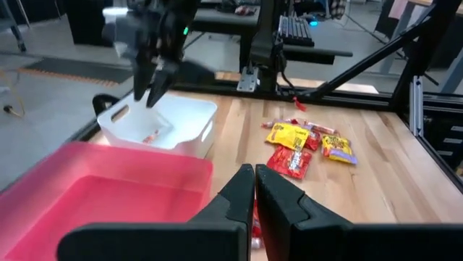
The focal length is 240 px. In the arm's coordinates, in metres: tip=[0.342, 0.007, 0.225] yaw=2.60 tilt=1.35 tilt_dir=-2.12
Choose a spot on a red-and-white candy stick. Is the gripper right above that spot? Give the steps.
Red-and-white candy stick: pixel (150, 135)
Going straight down, the gripper lands: below the picture
Gap right in the picture ≈ -0.180 m
Gap up in the picture ≈ 0.338 m
Picture right, in the arm's axes = (cos(yaw), sin(yaw)) = (cos(2.60), sin(2.60)) = (-0.857, 0.516)
Picture up, in the arm's axes = (-sin(yaw), cos(yaw)) = (-0.516, -0.857)
Move = gap right × picture right + gap up × picture up = -0.180 × (-0.857, 0.516) + 0.338 × (-0.516, -0.857) = (-0.020, -0.383) m
Goal = tip + move = (0.342, 0.007) + (-0.020, -0.383) = (0.322, -0.376) m
Distance to move = √((-0.020)² + (-0.383)²) = 0.384 m
Lined up (within 0.02 m)? 0.384 ≥ 0.02, so no
